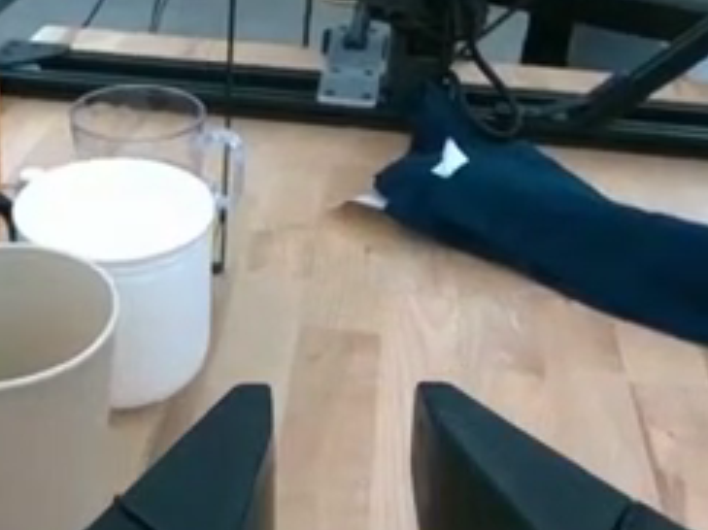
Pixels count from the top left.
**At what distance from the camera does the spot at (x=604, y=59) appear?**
107.6 cm

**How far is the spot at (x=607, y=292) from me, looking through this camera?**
61.6 cm

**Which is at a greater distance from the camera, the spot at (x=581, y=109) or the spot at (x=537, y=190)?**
The spot at (x=581, y=109)

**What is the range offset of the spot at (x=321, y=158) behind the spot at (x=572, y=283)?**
14.0 cm

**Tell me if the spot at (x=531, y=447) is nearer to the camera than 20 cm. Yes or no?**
Yes

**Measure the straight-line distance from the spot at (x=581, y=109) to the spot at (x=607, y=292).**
25.2 cm

